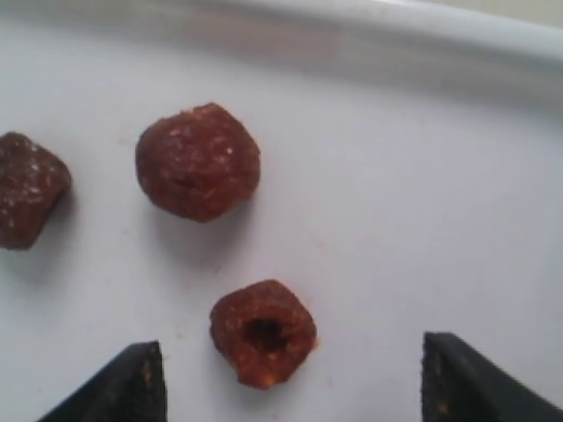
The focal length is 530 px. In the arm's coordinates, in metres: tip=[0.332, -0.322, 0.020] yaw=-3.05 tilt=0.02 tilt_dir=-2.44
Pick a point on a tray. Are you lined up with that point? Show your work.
Tray: pixel (444, 191)
Spot straight below the gripper: (288, 341)
Gap right in the picture ≈ 0.040 m
Gap up in the picture ≈ 0.034 m
Picture right, in the arm's axes = (cos(yaw), sin(yaw)) = (cos(-3.05), sin(-3.05)) = (-0.996, -0.091)
Picture up, in the arm's axes = (-sin(yaw), cos(yaw)) = (0.091, -0.996)
Move = gap right × picture right + gap up × picture up = 0.040 × (-0.996, -0.091) + 0.034 × (0.091, -0.996) = (-0.037, -0.038) m
Goal = tip + move = (0.332, -0.322) + (-0.037, -0.038) = (0.295, -0.360) m
Distance to move = √((-0.037)² + (-0.038)²) = 0.053 m
Lined up (within 0.02 m)? 0.053 ≥ 0.02, so no
